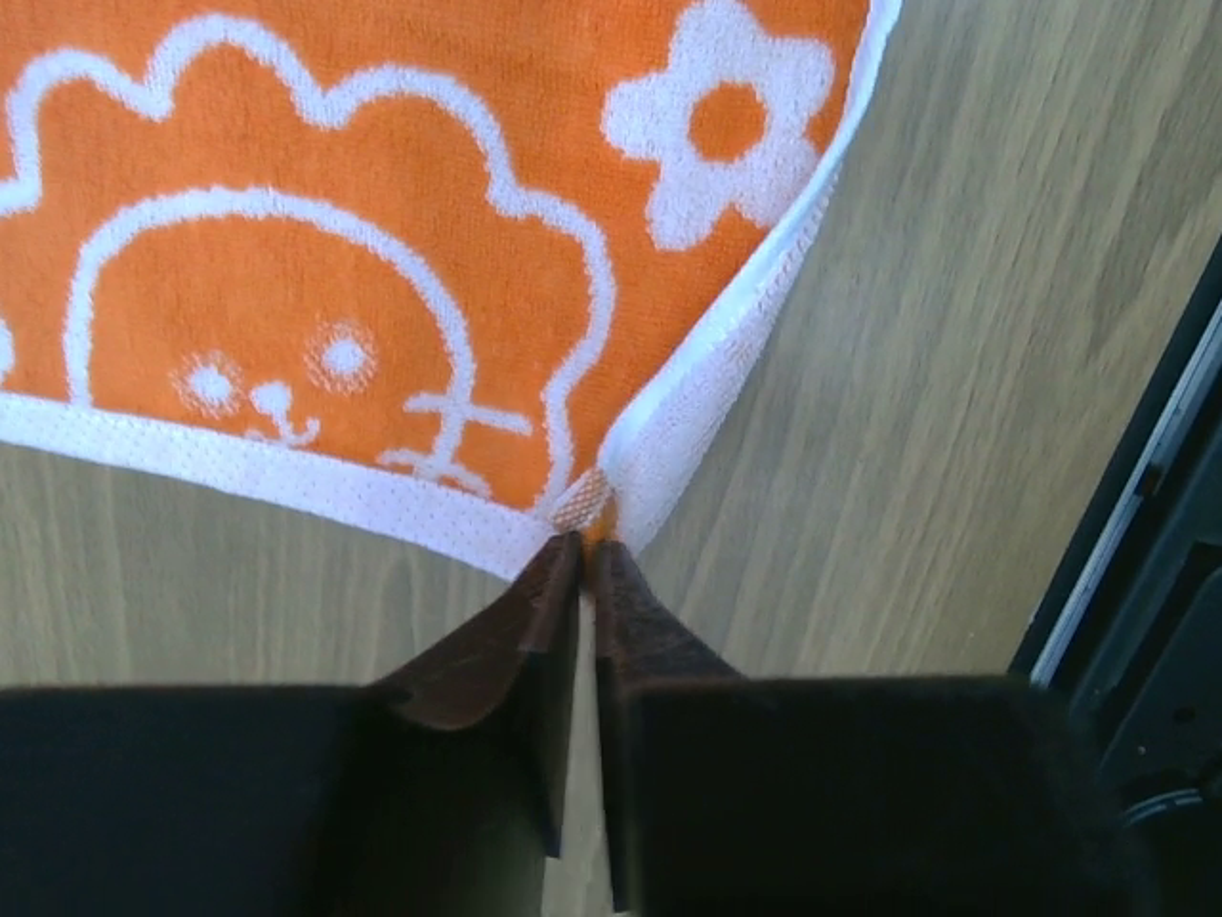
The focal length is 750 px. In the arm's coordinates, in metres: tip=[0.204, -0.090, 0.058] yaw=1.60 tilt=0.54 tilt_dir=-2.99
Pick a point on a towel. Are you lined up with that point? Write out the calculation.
Towel: pixel (426, 272)
Spot straight below the gripper: (601, 493)
Offset right in the image: about -0.042 m
Offset up in the image: about 0.050 m
Image right, in the arm's axes = (cos(yaw), sin(yaw)) = (cos(1.60), sin(1.60)) = (-0.029, 1.000)
Image up, in the arm's axes = (-sin(yaw), cos(yaw)) = (-1.000, -0.029)
Move = offset right * image right + offset up * image up = -0.042 * (-0.029, 1.000) + 0.050 * (-1.000, -0.029) = (-0.049, -0.043) m
Target = tip + move = (0.204, -0.090) + (-0.049, -0.043) = (0.155, -0.133) m
Distance to move = sqrt((-0.049)^2 + (-0.043)^2) = 0.065 m
Lined up (within 0.02 m)? 0.065 >= 0.02, so no
